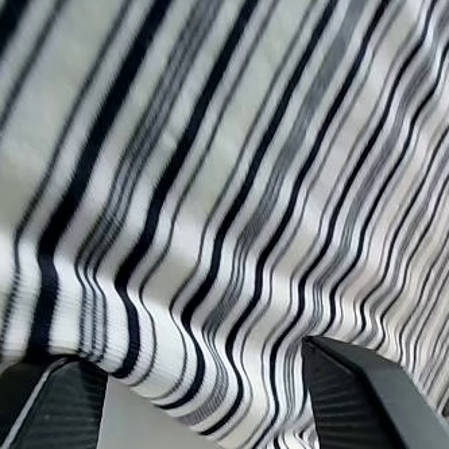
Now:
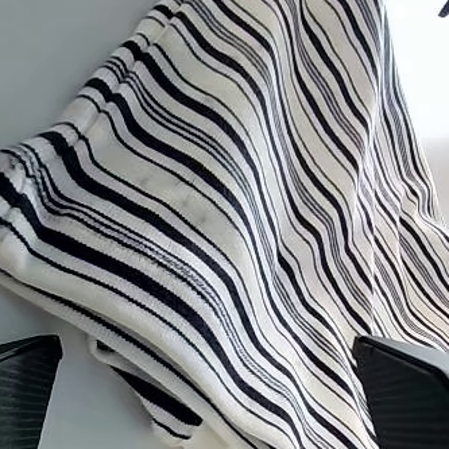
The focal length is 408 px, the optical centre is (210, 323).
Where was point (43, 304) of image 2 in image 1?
moved
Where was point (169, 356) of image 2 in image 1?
moved
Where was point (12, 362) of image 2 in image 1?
on the gripper
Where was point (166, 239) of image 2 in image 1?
moved
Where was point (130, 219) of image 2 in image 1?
moved
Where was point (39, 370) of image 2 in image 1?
on the gripper
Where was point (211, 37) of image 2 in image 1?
out of view
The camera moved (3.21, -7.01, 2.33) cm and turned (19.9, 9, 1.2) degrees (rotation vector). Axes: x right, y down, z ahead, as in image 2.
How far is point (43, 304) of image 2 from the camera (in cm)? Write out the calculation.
In image 1: it moved, so can't triangulate
Estimated depth ≈ 8.8 cm
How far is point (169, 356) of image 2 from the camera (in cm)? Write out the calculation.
In image 1: it moved, so can't triangulate
Estimated depth ≈ 9.8 cm
